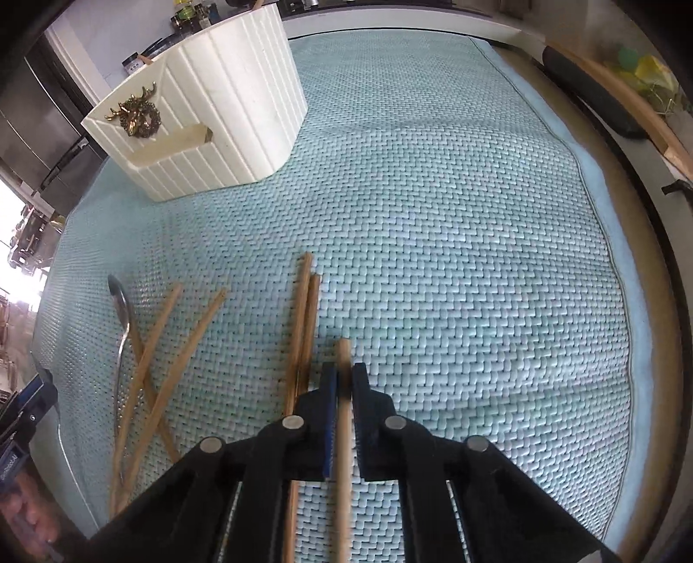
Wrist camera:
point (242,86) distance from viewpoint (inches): 4.4
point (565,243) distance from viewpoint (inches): 5.2
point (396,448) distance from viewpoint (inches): 2.8
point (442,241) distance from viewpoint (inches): 5.8
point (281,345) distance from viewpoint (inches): 5.5
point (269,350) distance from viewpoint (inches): 5.5
